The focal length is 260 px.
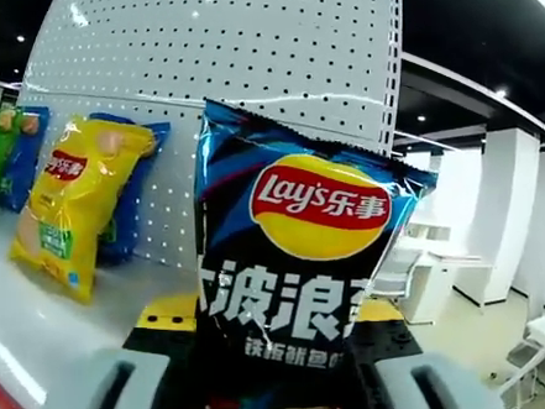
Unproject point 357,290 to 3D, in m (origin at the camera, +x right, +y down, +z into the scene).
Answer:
(0.025, 0.027, 0.073)

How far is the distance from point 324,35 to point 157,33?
0.240 meters

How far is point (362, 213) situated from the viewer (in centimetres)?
8.2

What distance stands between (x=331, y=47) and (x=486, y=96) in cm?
322.0

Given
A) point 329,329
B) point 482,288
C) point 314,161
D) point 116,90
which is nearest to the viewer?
point 329,329

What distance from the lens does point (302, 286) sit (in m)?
0.076

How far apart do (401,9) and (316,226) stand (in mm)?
387

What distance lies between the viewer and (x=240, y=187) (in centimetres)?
9.0

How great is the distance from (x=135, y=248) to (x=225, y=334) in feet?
1.048

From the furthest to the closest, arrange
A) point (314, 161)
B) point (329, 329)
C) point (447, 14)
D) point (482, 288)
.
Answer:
point (482, 288) > point (447, 14) > point (314, 161) > point (329, 329)

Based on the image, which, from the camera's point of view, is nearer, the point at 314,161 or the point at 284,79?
the point at 314,161

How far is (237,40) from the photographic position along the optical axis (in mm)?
289

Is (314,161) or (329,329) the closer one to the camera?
(329,329)

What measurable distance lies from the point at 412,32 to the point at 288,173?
2739 millimetres

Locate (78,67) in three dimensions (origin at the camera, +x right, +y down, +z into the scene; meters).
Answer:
(-0.332, -0.215, 0.302)

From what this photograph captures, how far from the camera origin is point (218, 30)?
287 mm

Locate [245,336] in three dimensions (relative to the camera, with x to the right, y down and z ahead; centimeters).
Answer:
(-0.8, 4.1, 7.3)

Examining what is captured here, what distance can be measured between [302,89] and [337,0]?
0.151 m

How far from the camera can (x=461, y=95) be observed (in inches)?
93.75

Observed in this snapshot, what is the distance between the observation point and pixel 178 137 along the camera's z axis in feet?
1.019

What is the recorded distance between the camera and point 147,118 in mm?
308

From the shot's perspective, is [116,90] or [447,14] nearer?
[116,90]

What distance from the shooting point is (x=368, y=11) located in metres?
0.270
